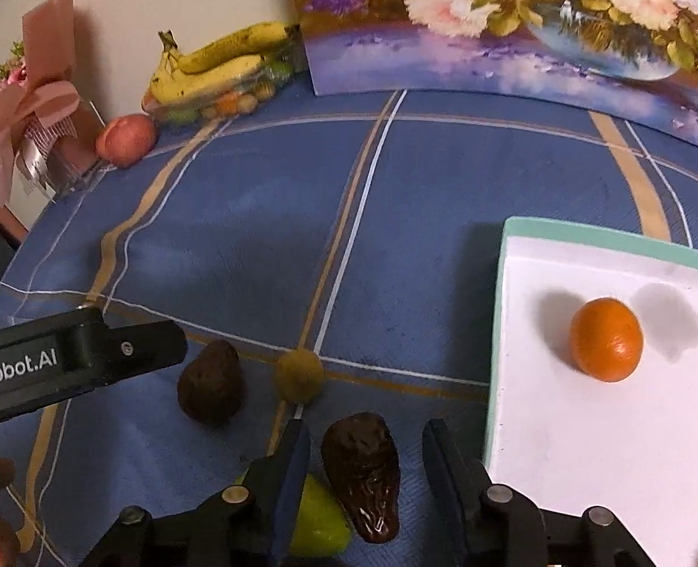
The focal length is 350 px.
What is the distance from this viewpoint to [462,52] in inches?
10.84

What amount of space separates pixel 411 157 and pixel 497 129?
0.274 feet

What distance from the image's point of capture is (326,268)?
0.206 m

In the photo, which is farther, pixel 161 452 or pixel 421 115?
pixel 421 115

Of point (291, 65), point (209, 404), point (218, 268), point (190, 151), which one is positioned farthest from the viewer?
point (291, 65)

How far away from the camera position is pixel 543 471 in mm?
118

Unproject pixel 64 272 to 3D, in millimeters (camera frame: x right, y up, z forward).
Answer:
(-317, 27, 298)

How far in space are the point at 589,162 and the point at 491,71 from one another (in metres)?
0.141

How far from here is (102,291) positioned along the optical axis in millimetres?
254

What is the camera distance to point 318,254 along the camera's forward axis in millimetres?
213

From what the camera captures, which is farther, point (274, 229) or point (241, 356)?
point (274, 229)

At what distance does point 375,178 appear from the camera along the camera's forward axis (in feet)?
0.788

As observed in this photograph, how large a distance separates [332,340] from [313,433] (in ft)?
0.161

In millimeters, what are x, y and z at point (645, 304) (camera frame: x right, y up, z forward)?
(167, -4, 146)

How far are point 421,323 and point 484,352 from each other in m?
0.035

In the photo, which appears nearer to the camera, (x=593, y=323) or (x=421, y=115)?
(x=593, y=323)

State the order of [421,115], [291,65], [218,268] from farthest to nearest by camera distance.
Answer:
1. [291,65]
2. [421,115]
3. [218,268]

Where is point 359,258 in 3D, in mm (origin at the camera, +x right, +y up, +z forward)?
(6, 15, 205)

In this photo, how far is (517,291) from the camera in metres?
0.169

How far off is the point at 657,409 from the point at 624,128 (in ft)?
0.909

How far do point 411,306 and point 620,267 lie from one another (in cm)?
12.8

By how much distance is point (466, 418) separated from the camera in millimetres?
142

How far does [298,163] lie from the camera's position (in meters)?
0.273
